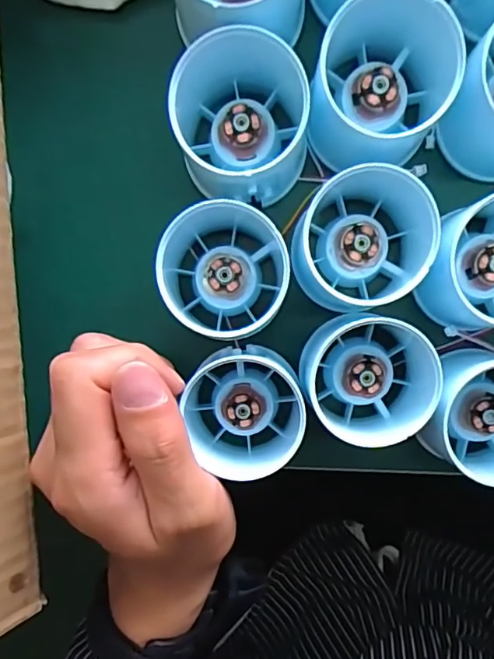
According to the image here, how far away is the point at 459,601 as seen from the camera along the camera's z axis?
1.367ft

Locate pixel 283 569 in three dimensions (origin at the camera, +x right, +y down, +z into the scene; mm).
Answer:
(30, 198, 417)

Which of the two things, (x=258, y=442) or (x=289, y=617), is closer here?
(x=258, y=442)

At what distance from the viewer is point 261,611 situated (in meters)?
0.415

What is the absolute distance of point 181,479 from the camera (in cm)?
18.9

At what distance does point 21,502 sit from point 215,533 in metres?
0.082

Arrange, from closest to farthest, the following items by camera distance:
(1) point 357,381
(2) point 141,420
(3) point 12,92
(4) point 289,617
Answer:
(2) point 141,420
(1) point 357,381
(3) point 12,92
(4) point 289,617

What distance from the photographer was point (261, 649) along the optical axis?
16.03 inches

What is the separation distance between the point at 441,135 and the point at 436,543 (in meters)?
0.347

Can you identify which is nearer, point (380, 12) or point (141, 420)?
point (141, 420)

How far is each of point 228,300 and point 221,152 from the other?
62mm

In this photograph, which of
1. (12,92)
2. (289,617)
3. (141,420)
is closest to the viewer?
(141,420)

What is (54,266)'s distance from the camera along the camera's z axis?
27.2 centimetres

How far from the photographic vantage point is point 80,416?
18.2 cm

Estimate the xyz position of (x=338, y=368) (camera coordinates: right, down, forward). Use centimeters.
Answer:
(4.1, 1.9, 24.1)

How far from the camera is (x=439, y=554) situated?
0.450m

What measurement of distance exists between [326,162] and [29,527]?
0.206 metres

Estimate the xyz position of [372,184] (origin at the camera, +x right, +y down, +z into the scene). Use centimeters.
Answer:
(5.5, -6.1, 24.8)

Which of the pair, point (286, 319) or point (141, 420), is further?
point (286, 319)

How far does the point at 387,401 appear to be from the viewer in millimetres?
254

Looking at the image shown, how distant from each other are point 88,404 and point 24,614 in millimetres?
105

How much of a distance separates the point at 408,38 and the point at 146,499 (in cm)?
21.4

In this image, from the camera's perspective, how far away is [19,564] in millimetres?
209
